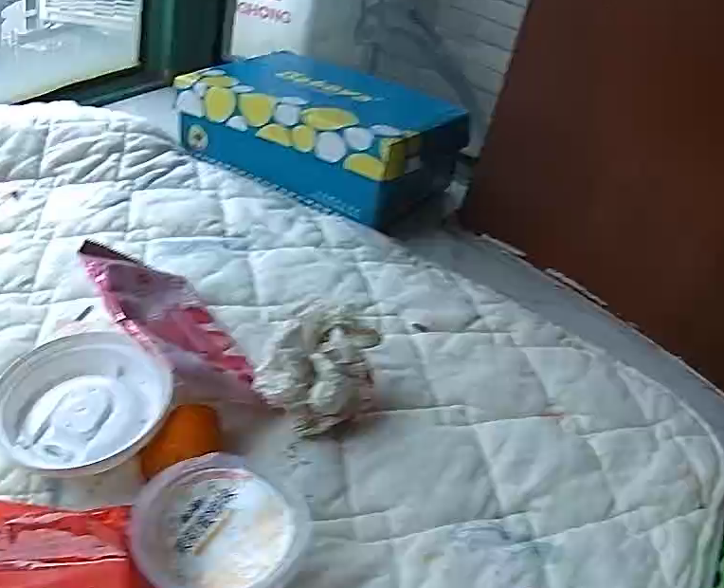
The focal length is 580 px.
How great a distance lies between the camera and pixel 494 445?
311 millimetres

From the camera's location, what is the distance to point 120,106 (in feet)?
2.121

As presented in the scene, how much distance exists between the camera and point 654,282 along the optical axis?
0.433m

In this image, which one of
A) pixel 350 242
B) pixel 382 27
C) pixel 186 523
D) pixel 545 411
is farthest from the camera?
pixel 382 27

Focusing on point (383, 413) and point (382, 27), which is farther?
point (382, 27)

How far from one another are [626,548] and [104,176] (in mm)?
473

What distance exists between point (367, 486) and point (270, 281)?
0.164m

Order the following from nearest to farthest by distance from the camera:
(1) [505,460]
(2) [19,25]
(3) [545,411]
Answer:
(1) [505,460] < (3) [545,411] < (2) [19,25]

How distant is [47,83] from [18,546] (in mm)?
610

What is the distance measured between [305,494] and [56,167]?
1.236ft

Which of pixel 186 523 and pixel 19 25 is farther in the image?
pixel 19 25

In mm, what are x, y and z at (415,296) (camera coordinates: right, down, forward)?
(37, 1, 404)

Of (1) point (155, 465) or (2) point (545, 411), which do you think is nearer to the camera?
(1) point (155, 465)

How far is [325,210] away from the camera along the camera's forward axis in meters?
0.477

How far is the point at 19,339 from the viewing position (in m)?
0.302

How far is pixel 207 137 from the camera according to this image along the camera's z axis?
51.2 centimetres

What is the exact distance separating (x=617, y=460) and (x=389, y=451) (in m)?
0.148

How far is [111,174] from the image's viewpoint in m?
0.466

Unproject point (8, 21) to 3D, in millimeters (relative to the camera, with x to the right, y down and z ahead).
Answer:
(-368, -335, 518)

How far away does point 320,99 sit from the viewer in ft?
1.569

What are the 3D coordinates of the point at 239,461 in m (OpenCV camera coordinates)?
(-0.051, 0.069, 0.230)

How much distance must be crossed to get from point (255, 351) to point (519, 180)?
0.270 meters

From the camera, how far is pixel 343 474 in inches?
10.81
